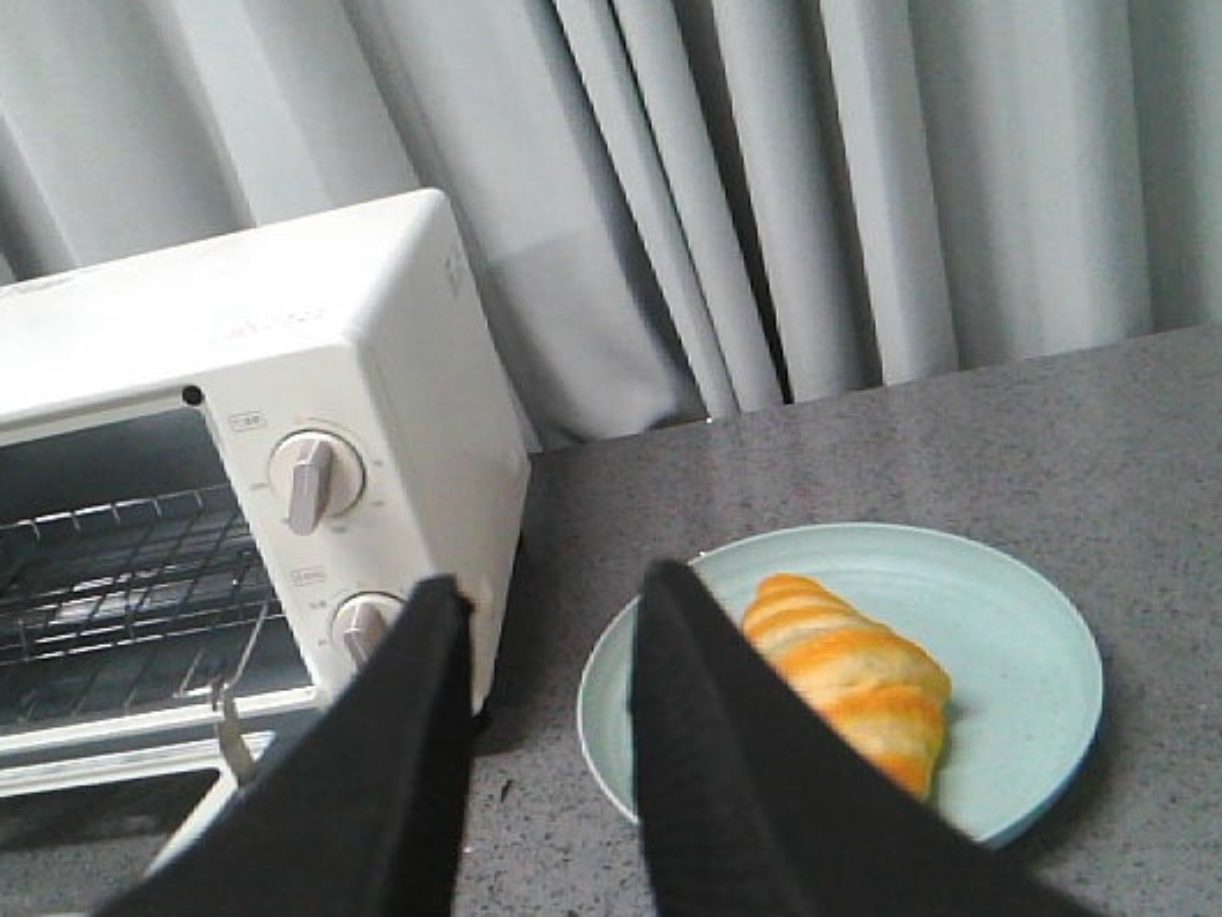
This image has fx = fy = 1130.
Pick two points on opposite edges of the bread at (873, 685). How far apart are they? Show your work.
Real size ≈ 10.1 cm
Edge pixels: (758, 589), (946, 746)
Size in pixels = √((946 - 758)² + (746 - 589)²) = 245 px
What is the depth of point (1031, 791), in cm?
39.5
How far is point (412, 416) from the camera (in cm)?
46.2
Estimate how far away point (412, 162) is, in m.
0.734
